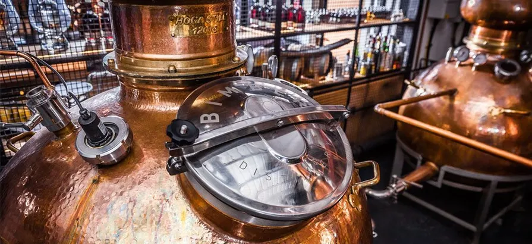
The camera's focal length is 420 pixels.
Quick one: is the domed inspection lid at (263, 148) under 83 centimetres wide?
yep
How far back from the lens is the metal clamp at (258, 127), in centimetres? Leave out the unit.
95.4
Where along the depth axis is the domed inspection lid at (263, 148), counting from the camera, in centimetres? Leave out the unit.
95.3
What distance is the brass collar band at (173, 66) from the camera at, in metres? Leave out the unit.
1.062
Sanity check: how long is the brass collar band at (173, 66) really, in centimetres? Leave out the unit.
37.0
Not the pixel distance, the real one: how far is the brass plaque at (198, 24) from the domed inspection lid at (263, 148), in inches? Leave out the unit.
14.5
